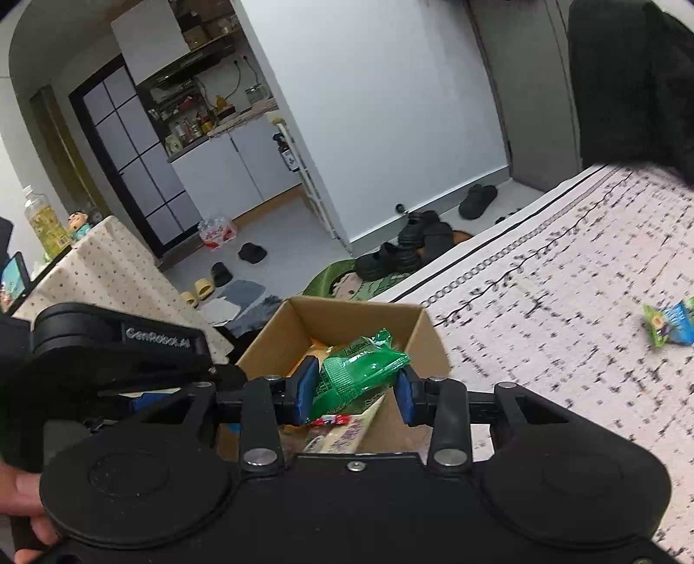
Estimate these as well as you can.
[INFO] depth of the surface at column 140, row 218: 2.41 m
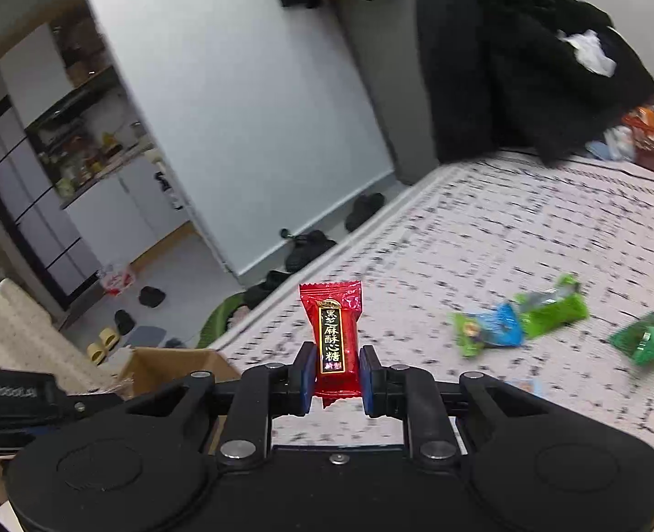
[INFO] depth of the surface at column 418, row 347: 0.31 m
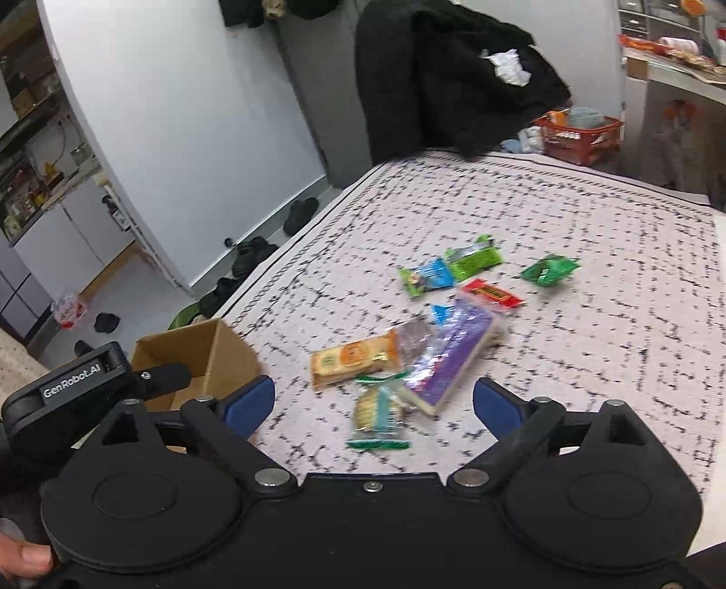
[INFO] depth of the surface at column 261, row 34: 1.11 m
